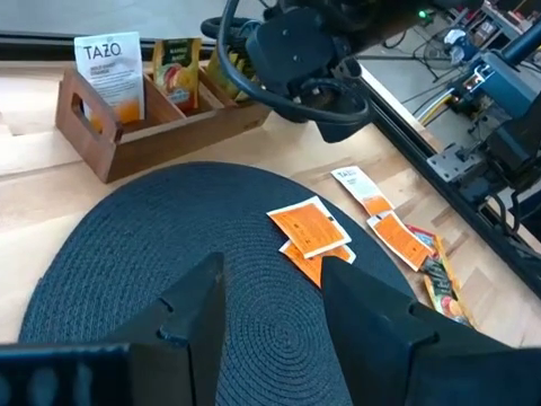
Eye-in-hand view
To reach the small brown wooden compartment box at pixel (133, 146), the hand has to go left.
Looking down the gripper's axis, the fingertips are behind the small brown wooden compartment box by 203 mm.
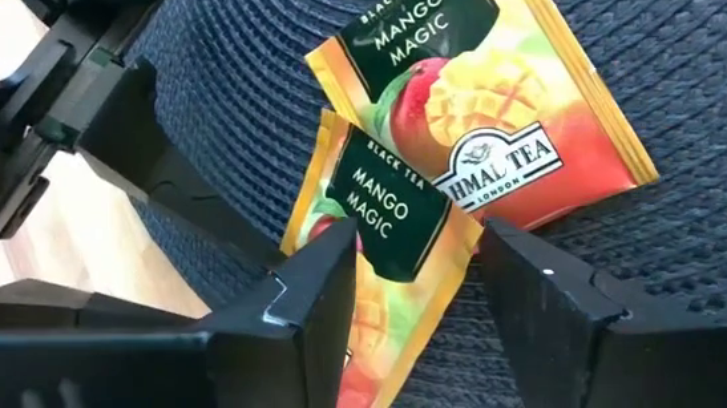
Looking down the gripper's axis, the fingertips are behind the yellow tea packet at pixel (457, 73) by 23 mm.
